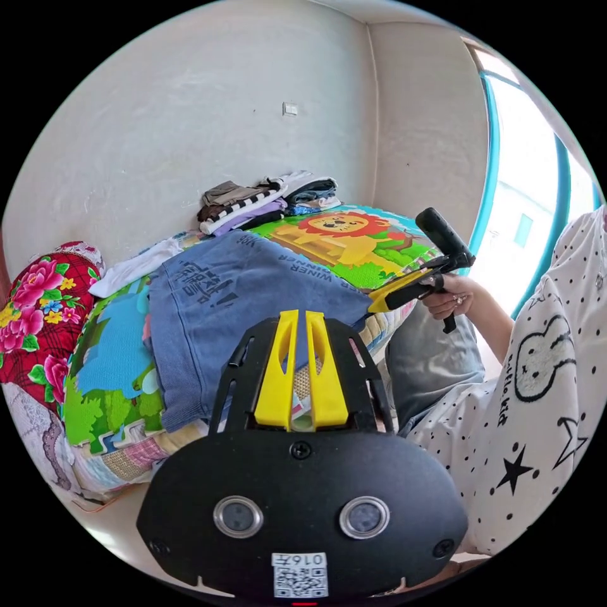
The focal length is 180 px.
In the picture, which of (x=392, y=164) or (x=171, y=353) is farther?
(x=392, y=164)

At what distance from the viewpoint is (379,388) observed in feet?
0.232

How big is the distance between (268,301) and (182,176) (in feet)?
3.145

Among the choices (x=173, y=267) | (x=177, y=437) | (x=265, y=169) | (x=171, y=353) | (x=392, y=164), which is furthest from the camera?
(x=392, y=164)

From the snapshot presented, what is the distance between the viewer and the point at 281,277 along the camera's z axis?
0.325m

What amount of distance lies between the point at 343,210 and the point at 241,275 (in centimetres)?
75.4

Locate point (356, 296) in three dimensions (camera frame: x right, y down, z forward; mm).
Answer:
(87, -21, 290)

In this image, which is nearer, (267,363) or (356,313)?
(267,363)

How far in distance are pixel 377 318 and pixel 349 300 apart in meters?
0.101

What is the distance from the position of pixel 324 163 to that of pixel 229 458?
1.552m

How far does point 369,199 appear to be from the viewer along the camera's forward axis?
61.90 inches

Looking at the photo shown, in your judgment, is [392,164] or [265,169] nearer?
[265,169]

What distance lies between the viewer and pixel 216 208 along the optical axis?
2.179ft

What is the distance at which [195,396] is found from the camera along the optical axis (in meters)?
0.183

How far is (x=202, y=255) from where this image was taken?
46.9cm

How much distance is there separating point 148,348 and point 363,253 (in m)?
0.538

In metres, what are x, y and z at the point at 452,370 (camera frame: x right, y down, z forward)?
(0.368, 0.154, 0.335)

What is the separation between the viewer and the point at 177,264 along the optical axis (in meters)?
0.449

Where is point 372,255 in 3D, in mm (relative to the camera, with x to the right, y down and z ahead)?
(180, -143, 445)

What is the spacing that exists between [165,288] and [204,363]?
0.282 m

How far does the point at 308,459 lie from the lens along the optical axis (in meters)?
0.043

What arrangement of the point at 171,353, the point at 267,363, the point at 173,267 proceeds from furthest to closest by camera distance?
the point at 173,267 > the point at 171,353 > the point at 267,363

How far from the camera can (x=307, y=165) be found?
102.2cm
